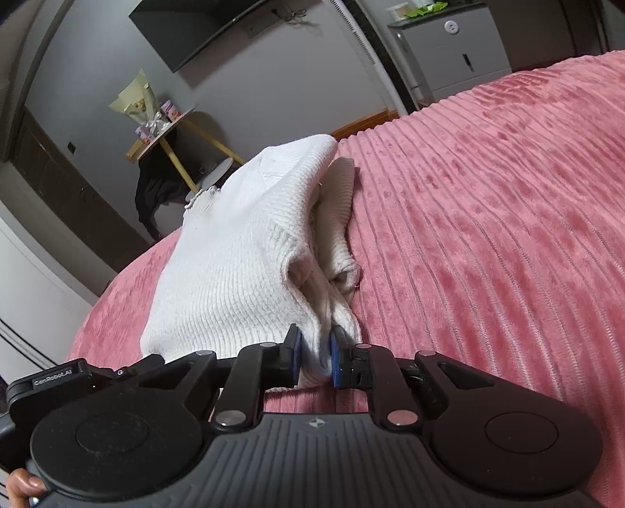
From the camera, how far is pixel column 214, row 69 in millimeters? Reply in plain English. Answer: The camera is 1382 mm from pixel column 214, row 69.
What's the camera depth reading for pixel column 170, row 371 in millimeters? Reply in plain English. Answer: Depth: 75 mm.
what depth is pixel column 185, row 158 at
(in millimeters) Reply in plain English. Answer: Depth: 1780 mm.
